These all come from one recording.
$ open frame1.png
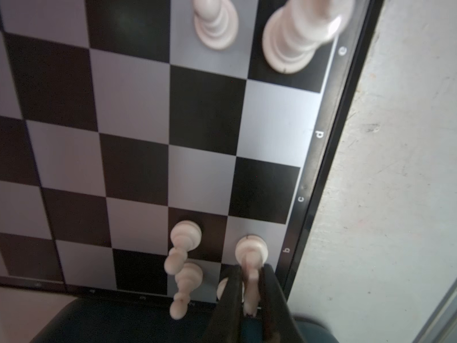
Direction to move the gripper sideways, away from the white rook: left.
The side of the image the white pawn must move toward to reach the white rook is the right.
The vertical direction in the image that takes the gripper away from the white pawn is down.
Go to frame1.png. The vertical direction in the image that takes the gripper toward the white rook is up.
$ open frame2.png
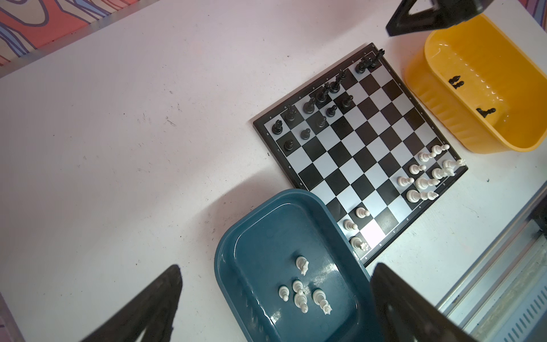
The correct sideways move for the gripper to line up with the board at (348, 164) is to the right.
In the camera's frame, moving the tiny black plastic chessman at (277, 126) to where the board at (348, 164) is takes 12.0 centimetres right, 5.7 centimetres down and 2.1 centimetres forward.
